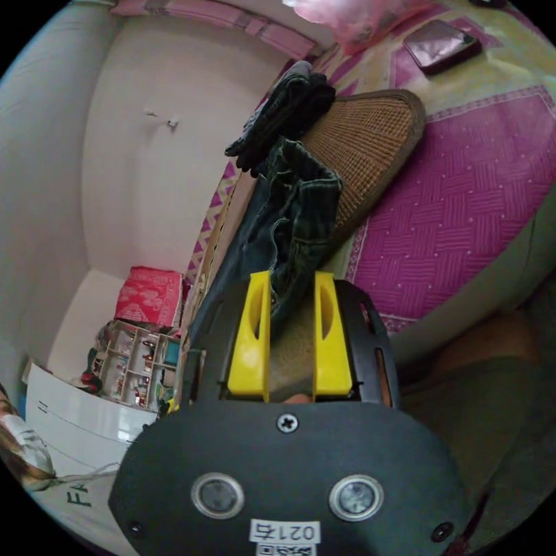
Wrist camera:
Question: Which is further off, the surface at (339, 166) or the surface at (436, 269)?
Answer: surface at (339, 166)

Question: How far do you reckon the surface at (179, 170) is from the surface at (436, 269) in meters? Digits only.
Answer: 2.66

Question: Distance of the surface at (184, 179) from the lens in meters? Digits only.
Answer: 2.11

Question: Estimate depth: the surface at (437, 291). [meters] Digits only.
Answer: 0.12

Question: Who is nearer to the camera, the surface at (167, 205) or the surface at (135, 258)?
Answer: surface at (167, 205)

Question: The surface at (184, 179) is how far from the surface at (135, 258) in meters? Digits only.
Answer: 1.81

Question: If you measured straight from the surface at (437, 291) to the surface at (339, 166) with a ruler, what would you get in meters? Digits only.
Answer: 0.23

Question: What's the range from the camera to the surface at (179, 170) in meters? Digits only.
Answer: 2.02

